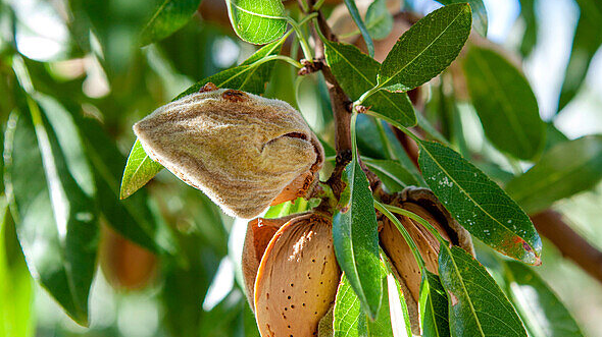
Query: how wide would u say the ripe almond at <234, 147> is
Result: 0.024 meters
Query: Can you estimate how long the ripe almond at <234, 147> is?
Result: 0.038 meters
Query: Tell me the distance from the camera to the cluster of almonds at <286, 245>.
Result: 0.268 meters
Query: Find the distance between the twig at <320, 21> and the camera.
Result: 0.301 meters
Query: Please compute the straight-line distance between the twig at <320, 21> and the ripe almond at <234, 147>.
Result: 0.054 meters
